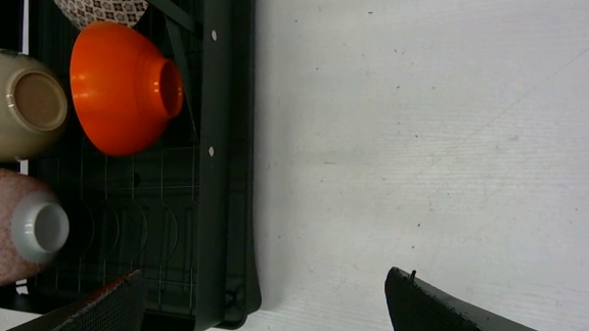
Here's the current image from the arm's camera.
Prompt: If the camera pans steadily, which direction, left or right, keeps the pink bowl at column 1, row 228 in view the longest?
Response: left

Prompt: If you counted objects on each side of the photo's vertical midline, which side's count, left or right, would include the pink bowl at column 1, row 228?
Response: left

